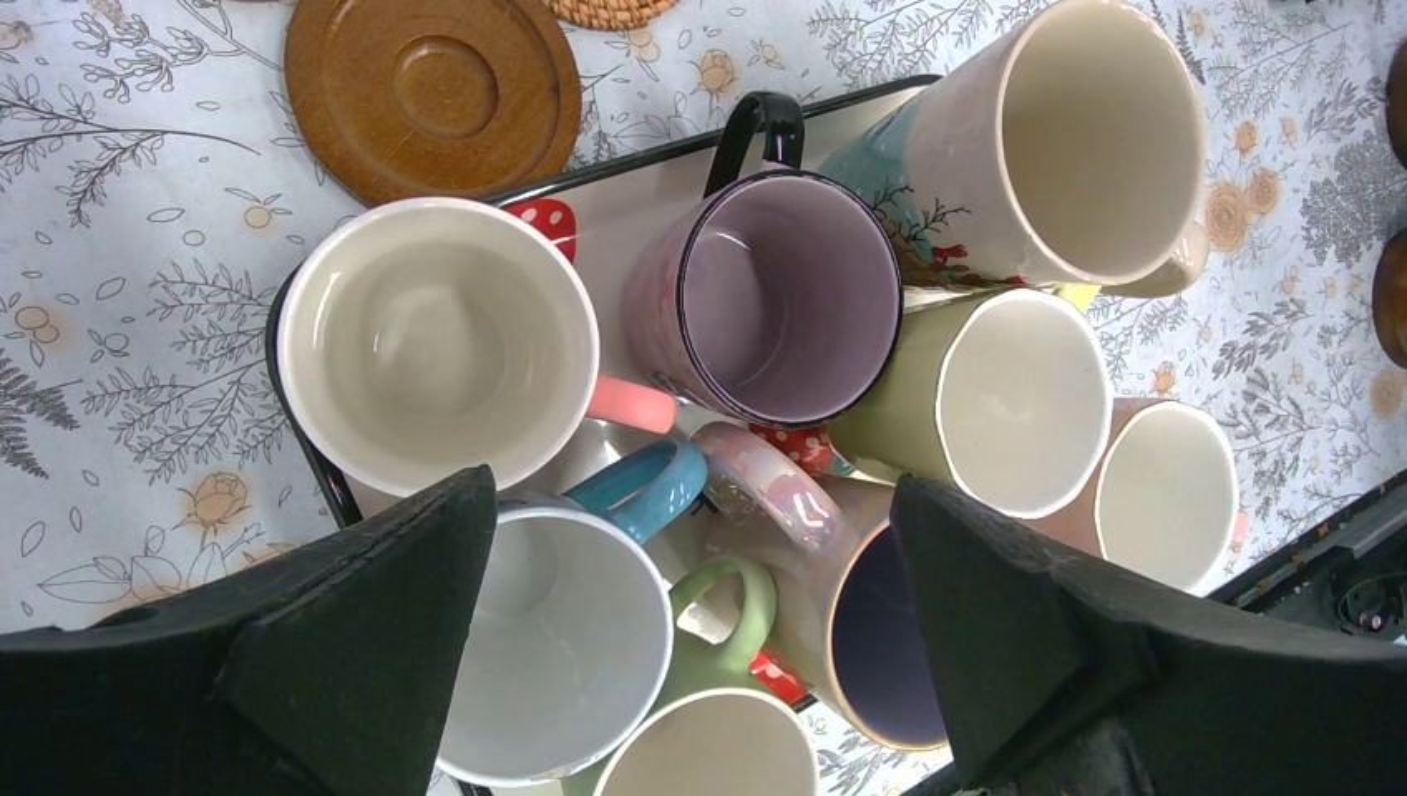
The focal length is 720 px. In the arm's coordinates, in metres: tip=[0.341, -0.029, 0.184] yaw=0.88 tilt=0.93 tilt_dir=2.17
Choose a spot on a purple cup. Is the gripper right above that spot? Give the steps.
Purple cup: at (764, 291)
Where the gripper would land: (561, 449)
Offset right in the picture ≈ 0.091 m
Offset up in the picture ≈ 0.072 m
Picture right, in the arm's axes = (cos(yaw), sin(yaw)) = (cos(0.88), sin(0.88)) = (0.637, 0.771)
Picture up, in the arm's axes = (-sin(yaw), cos(yaw)) = (-0.771, 0.637)
Move = offset right · picture right + offset up · picture up = 0.091 · (0.637, 0.771) + 0.072 · (-0.771, 0.637) = (0.002, 0.116) m
Target = tip + move = (0.341, -0.029) + (0.002, 0.116) = (0.343, 0.087) m
Distance to move = √(0.002² + 0.116²) = 0.116 m
Lined up (within 0.02 m)? 0.116 ≥ 0.02, so no
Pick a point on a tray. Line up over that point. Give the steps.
Tray: at (598, 208)
Where the gripper would land: (561, 449)
Offset right in the picture ≈ 0.013 m
Offset up in the picture ≈ 0.103 m
Picture right, in the arm's axes = (cos(yaw), sin(yaw)) = (cos(0.88), sin(0.88)) = (0.637, 0.771)
Picture up, in the arm's axes = (-sin(yaw), cos(yaw)) = (-0.771, 0.637)
Move = offset right · picture right + offset up · picture up = 0.013 · (0.637, 0.771) + 0.103 · (-0.771, 0.637) = (-0.071, 0.076) m
Target = tip + move = (0.341, -0.029) + (-0.071, 0.076) = (0.270, 0.047) m
Distance to move = √((-0.071)² + 0.076²) = 0.104 m
Lined up before moving (within 0.02 m)? 0.104 ≥ 0.02, so no
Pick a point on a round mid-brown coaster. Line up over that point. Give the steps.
Round mid-brown coaster: at (432, 82)
Where the gripper would land: (561, 449)
Offset right in the picture ≈ -0.054 m
Offset up in the picture ≈ 0.146 m
Picture right, in the arm's axes = (cos(yaw), sin(yaw)) = (cos(0.88), sin(0.88)) = (0.637, 0.771)
Picture up, in the arm's axes = (-sin(yaw), cos(yaw)) = (-0.771, 0.637)
Move = offset right · picture right + offset up · picture up = -0.054 · (0.637, 0.771) + 0.146 · (-0.771, 0.637) = (-0.147, 0.051) m
Target = tip + move = (0.341, -0.029) + (-0.147, 0.051) = (0.194, 0.022) m
Distance to move = √((-0.147)² + 0.051²) = 0.156 m
Lined up before moving (within 0.02 m)? 0.156 ≥ 0.02, so no
